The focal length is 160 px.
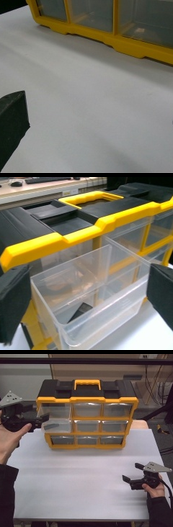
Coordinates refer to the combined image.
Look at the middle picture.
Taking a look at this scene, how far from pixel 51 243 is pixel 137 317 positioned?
1.252ft

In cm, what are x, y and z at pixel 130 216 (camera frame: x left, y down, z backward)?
(-6.6, -7.1, -24.2)

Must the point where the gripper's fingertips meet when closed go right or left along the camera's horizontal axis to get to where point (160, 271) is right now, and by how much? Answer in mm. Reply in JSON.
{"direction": "right", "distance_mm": 41}

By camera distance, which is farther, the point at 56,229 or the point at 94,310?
the point at 56,229

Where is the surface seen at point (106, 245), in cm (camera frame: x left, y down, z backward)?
(-2.6, -2.3, -20.7)

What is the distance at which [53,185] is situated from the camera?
1.296 m

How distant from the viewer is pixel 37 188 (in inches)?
48.49

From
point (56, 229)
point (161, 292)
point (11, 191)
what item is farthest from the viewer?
point (11, 191)

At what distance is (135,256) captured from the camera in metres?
0.185

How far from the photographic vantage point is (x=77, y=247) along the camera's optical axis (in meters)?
0.210

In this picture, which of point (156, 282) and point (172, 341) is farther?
point (172, 341)

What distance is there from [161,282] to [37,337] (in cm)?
22.1

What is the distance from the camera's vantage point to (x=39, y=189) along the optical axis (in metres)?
1.234

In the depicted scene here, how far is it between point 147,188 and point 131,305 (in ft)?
1.033

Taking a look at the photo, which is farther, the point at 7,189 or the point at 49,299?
the point at 7,189

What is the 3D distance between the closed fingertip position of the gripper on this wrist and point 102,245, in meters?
0.122

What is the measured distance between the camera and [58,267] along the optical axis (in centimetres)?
17.4

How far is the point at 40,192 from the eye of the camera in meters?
1.228

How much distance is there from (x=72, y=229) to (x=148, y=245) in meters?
0.202

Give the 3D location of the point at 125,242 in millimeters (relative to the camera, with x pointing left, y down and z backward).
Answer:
(-69, -38, -286)

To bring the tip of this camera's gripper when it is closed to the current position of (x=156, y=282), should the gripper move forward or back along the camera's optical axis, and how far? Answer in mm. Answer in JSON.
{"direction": "back", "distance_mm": 20}

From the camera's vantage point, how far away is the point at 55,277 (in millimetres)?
183

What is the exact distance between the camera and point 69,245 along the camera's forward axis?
18.7 cm

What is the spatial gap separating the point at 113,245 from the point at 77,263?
5.5cm

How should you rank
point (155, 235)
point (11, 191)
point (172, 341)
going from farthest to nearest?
point (11, 191) → point (172, 341) → point (155, 235)

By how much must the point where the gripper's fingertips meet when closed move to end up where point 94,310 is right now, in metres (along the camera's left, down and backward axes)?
(-0.006, 0.029, -0.009)

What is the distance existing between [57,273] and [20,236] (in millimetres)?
60
